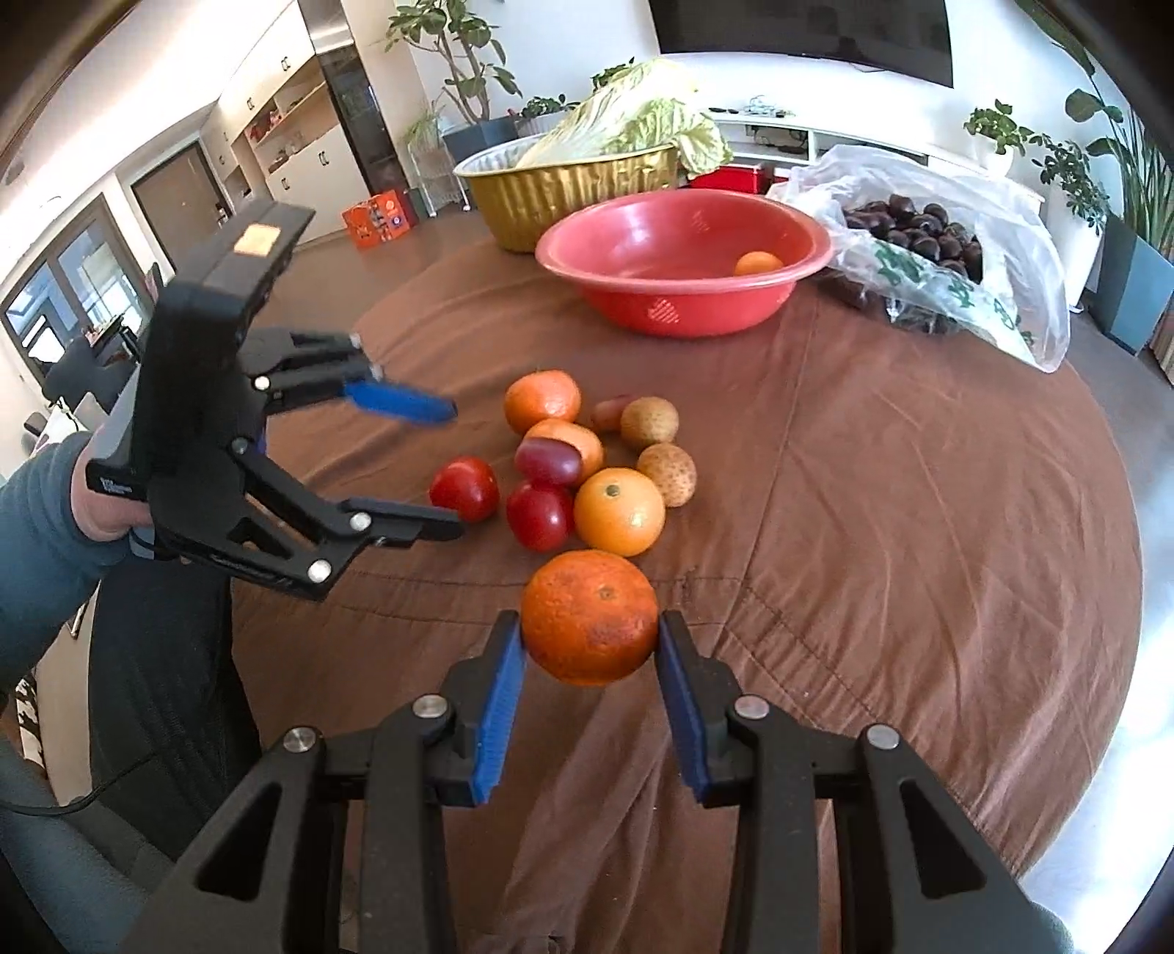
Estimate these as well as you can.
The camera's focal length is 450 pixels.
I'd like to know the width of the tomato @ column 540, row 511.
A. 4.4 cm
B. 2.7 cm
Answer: B
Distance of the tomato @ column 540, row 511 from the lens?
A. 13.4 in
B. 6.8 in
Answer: B
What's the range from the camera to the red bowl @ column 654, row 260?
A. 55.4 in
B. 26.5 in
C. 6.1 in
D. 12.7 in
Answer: D
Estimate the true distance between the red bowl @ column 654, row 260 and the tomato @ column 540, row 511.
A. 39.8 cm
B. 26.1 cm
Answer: B
